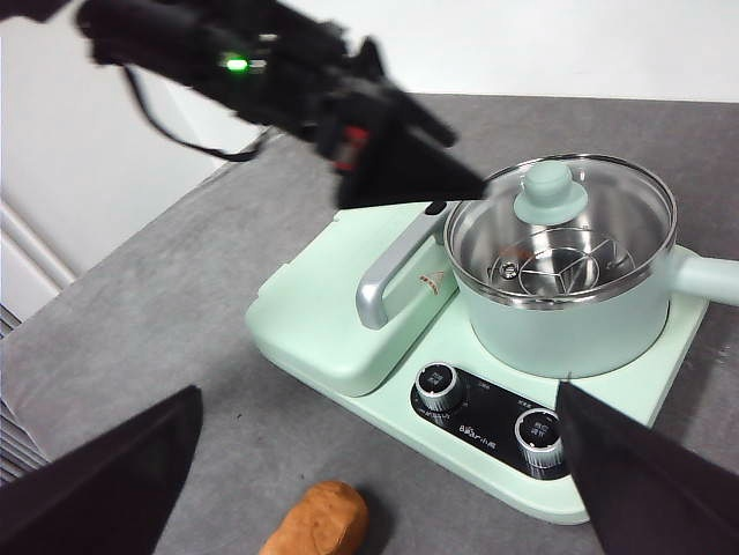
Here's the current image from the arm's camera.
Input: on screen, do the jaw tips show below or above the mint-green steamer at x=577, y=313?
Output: Below.
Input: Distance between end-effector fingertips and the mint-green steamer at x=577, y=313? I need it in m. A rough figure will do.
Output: About 0.25 meters.
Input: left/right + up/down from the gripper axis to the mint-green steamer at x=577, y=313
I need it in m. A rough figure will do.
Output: 0.13 meters right, 0.07 meters down.
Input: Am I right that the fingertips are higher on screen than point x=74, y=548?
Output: Yes.
